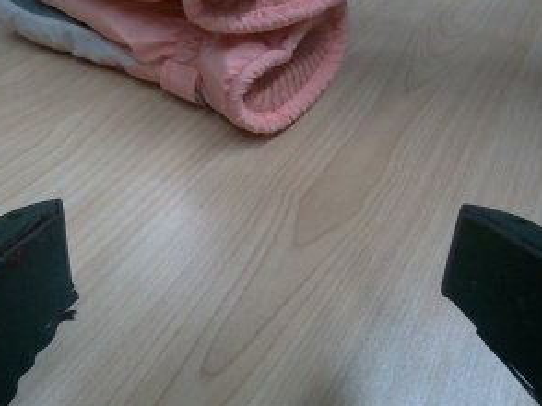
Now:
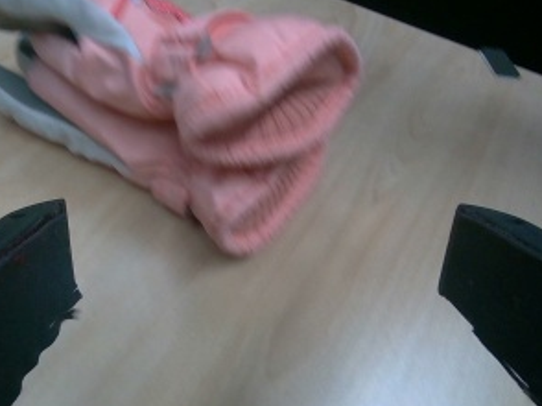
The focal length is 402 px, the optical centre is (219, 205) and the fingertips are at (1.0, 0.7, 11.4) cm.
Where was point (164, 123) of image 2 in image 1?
[172, 3]
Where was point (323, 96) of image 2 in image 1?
out of view
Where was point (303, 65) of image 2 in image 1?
out of view
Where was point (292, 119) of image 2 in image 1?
out of view
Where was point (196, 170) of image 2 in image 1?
[205, 44]
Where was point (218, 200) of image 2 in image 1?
[228, 62]
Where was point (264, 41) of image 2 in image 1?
out of view
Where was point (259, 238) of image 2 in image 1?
[279, 119]
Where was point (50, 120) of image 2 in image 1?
[54, 23]
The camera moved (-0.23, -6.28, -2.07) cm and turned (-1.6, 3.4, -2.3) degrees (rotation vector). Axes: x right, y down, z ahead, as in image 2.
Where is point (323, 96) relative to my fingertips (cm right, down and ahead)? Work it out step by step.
In image 1: out of view, so can't triangulate
Depth by eye ≈ 18.5 cm
Right of the camera = (x - centre x) · depth / focal length = (323 - 219) · 18.5 / 402 = 4.8 cm
Down from the camera = (y - centre y) · depth / focal length = (96 - 205) · 18.5 / 402 = -5.0 cm
From the fingertips = (right, down, depth) - fingertips = (4.8, -5.0, 18.5) - (1.0, 0.7, 11.4) = (3.8, -5.7, 7.1) cm
Would the fingertips close on that exact spot? no
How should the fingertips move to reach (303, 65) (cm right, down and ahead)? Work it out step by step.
In image 1: out of view, so can't triangulate
Depth by eye ≈ 16.5 cm
Right of the camera = (x - centre x) · depth / focal length = (303 - 219) · 16.5 / 402 = 3.4 cm
Down from the camera = (y - centre y) · depth / focal length = (65 - 205) · 16.5 / 402 = -5.7 cm
From the fingertips = (right, down, depth) - fingertips = (3.4, -5.7, 16.5) - (1.0, 0.7, 11.4) = (2.4, -6.4, 5.1) cm
Would the fingertips close on that exact spot? no
